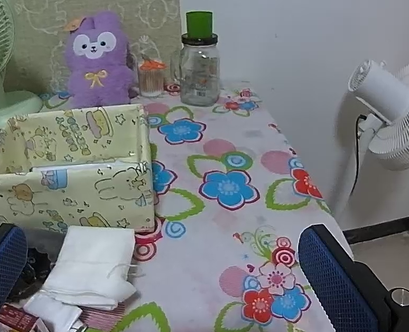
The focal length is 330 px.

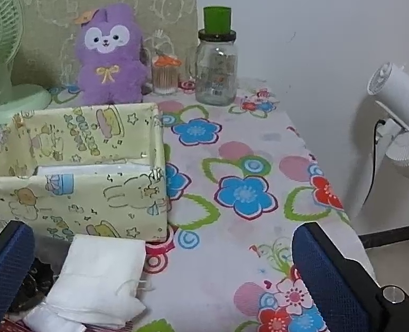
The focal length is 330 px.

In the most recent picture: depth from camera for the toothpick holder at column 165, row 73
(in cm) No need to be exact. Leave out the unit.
64
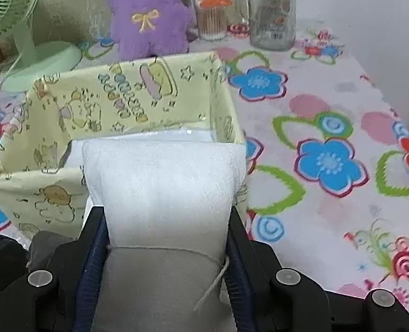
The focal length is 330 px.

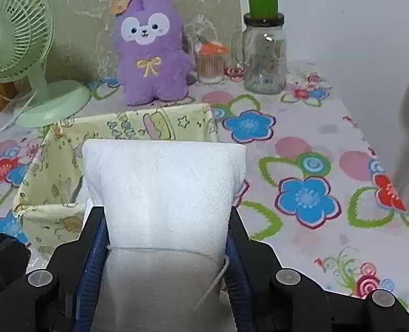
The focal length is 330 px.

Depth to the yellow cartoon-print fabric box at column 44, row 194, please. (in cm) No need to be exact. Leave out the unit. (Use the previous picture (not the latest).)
21
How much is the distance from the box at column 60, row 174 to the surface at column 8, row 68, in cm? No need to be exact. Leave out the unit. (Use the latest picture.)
25
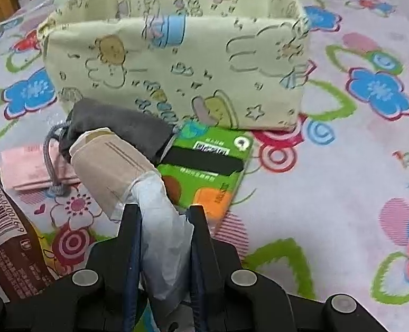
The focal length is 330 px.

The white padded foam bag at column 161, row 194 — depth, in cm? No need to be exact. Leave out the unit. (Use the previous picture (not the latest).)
11
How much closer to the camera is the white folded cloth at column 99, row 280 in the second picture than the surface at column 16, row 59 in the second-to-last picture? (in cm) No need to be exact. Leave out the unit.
20
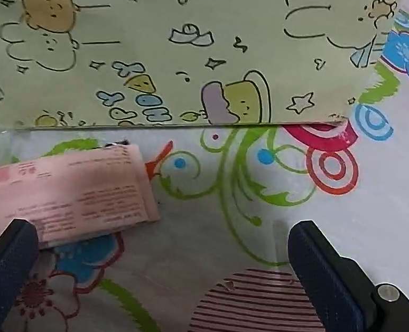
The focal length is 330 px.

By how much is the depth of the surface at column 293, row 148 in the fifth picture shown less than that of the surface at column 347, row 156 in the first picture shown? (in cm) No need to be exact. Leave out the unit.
72
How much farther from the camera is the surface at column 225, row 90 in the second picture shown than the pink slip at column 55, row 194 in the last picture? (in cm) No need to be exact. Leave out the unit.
48
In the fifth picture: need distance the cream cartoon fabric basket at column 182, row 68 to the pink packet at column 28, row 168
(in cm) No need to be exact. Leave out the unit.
14
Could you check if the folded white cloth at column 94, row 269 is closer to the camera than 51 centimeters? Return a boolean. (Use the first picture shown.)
True
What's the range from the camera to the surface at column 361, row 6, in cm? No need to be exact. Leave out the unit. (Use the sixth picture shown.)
10
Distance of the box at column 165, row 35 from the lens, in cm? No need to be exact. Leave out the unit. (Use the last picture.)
10
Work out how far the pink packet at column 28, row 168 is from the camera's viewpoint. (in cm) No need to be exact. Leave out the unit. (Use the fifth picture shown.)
22
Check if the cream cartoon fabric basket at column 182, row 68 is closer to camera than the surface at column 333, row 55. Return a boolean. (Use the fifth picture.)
True
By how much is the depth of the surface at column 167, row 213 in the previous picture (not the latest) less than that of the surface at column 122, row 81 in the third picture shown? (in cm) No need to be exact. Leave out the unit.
20
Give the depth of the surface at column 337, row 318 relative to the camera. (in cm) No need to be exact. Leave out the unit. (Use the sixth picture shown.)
8
